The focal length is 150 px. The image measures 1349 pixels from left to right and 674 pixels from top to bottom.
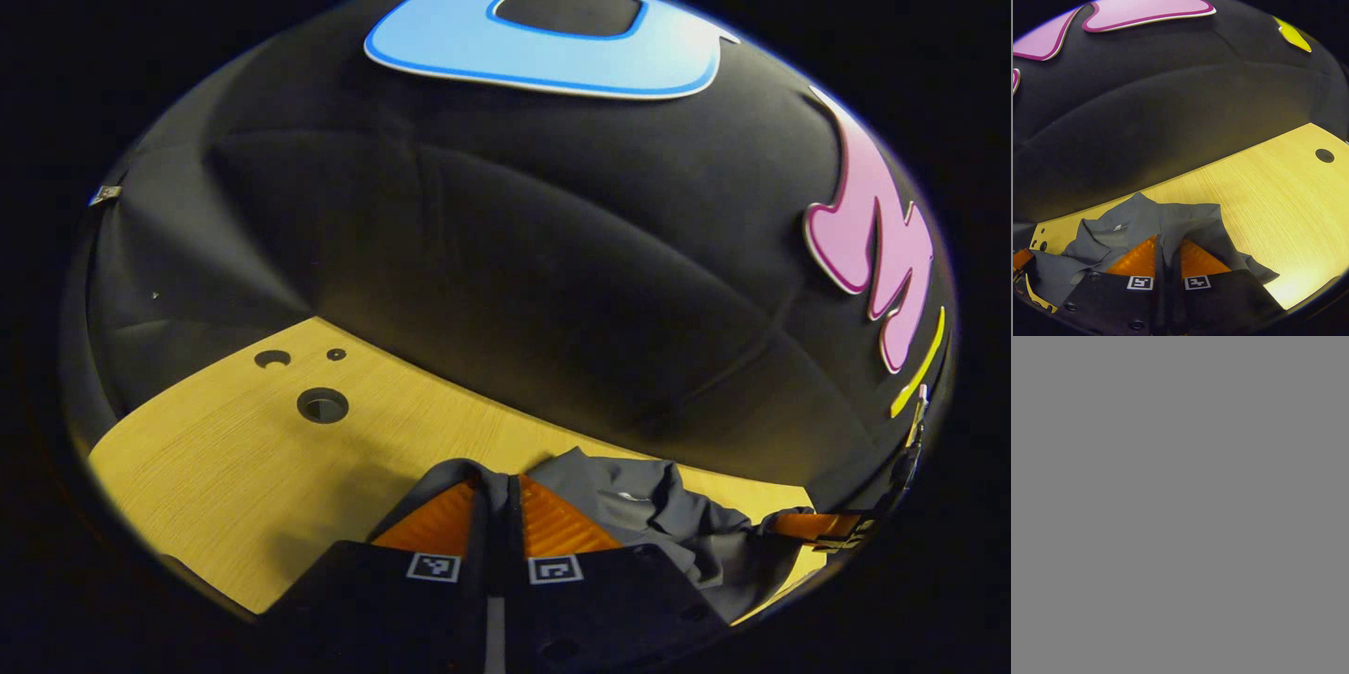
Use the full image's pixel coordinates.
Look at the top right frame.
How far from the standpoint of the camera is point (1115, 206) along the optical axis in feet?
0.966

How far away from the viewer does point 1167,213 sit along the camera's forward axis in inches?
10.17

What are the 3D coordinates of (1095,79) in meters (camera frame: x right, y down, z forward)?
(-0.101, -0.127, 0.130)

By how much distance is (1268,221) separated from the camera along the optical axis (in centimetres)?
19.4

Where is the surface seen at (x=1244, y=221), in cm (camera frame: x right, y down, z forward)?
(10.5, 9.6, 21.1)

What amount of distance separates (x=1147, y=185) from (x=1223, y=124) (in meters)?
0.217

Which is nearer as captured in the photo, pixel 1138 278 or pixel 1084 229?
pixel 1138 278

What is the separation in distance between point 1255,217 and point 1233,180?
4.03 inches

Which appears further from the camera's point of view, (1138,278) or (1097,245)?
(1097,245)

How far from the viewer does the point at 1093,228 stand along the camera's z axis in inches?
9.98

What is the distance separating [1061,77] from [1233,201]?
1.122 feet

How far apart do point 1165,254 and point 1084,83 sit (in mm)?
227

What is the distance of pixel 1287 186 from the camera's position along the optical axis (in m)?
0.230

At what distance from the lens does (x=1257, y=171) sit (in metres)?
0.288

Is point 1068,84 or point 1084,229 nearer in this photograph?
point 1068,84

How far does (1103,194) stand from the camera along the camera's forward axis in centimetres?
30.4

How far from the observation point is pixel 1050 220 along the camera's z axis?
329 mm

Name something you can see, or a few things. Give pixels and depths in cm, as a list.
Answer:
- wooden table [1286, 187]: 23.0 cm
- garment [1127, 224]: 25.7 cm
